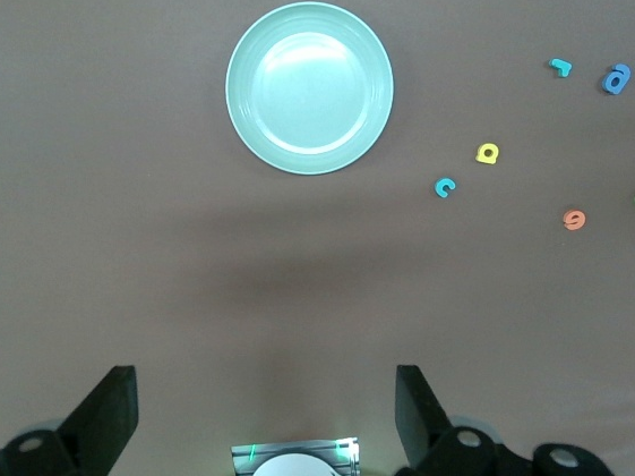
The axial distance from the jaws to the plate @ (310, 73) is 38.2 cm.
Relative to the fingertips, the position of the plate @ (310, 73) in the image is higher.
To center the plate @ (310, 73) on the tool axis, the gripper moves 2.8 cm to the right and 19.3 cm up.
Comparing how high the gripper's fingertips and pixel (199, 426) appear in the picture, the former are higher.
